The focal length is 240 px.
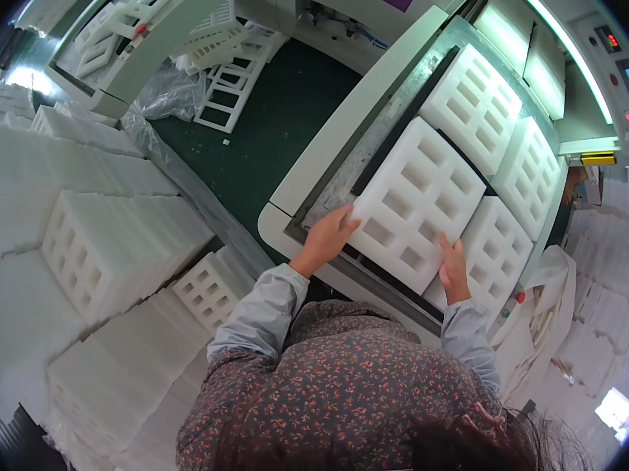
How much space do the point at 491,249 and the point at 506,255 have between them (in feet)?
0.234

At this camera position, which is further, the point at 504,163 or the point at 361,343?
the point at 504,163

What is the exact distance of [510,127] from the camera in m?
0.445

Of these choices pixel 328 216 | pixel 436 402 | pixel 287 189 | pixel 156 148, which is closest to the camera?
pixel 436 402

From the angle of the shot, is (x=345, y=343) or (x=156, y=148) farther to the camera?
(x=156, y=148)

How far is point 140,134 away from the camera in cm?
108.5

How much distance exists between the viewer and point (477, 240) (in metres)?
0.481

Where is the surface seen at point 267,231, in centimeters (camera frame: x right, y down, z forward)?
(-9.4, -0.8, 48.6)

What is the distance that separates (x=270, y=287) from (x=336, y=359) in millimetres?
195

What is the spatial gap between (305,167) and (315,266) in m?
0.211

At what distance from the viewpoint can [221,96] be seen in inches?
46.21

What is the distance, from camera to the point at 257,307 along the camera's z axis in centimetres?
36.6

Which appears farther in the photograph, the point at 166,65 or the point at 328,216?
the point at 166,65

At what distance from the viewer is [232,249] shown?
3.969 feet

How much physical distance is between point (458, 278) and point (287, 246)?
0.353 m

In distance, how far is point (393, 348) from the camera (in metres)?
0.224

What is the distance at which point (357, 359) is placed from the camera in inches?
8.32

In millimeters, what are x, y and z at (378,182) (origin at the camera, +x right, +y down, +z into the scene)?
(129, -107, 468)

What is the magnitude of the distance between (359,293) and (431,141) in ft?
1.202

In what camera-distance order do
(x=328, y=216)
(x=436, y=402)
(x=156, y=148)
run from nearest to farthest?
(x=436, y=402), (x=328, y=216), (x=156, y=148)

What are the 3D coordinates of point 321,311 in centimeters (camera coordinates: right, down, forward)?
(1.5, 15.2, 46.6)

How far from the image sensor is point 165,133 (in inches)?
47.48

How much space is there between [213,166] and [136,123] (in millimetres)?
629
